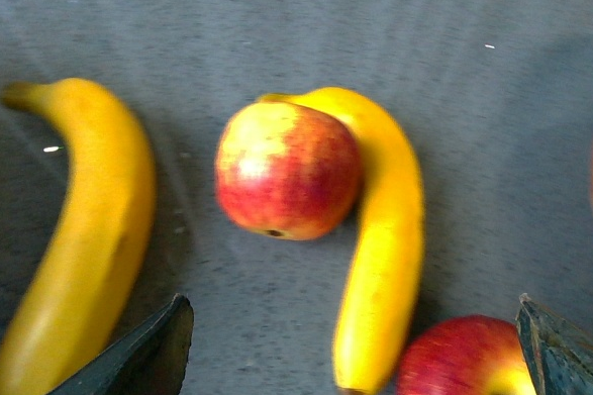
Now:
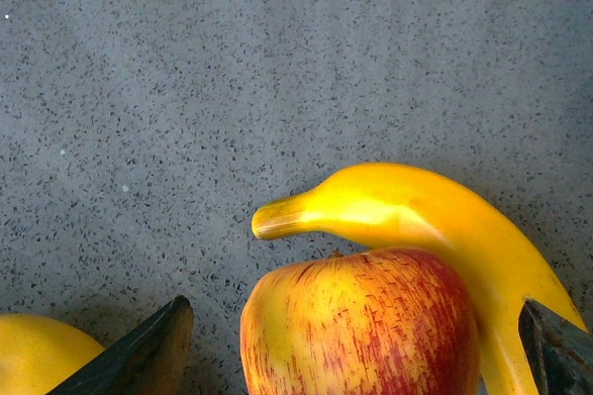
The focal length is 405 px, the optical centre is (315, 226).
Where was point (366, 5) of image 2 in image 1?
[401, 1]
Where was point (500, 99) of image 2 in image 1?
[460, 97]
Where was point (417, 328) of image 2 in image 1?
[318, 142]
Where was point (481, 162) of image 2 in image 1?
[427, 129]
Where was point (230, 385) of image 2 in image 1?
[203, 185]
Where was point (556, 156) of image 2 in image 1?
[477, 145]
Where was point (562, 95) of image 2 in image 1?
[504, 112]
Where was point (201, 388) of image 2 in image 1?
[184, 180]
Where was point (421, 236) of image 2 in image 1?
[354, 135]
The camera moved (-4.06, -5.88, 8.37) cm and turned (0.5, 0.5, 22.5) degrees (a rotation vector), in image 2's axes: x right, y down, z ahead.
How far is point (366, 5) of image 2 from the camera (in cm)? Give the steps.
Match in image 1: (401, 1)
Lens distortion: small
With the camera's turn undone = (401, 1) rotated by (-0.5, -0.5, -22.5) degrees = (306, -9)
Disparity in x = 306 − 366 = -60 px
Pixels from centre = 306 − 315 = -9 px
Depth = (focal length × move right − pixels from centre × move ahead) ÷ disparity = (405 × (-4.06) − (-9) × 8.37) ÷ (-60) = (-1644.3 − (-75.33)) ÷ (-60) = -1568.97 ÷ (-60) = 26.1 cm
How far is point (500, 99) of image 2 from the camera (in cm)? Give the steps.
Match in image 1: (460, 97)
Lens distortion: small
With the camera's turn undone = (460, 97) rotated by (-0.5, -0.5, -22.5) degrees = (396, 56)
Disparity in x = 396 − 500 = -104 px
Pixels from centre = 396 − 315 = 81 px
Depth = (focal length × move right − pixels from centre × move ahead) ÷ disparity = (405 × (-4.06) − 81 × 8.37) ÷ (-104) = (-1644.3 − 677.97) ÷ (-104) = -2322.27 ÷ (-104) = 22.3 cm
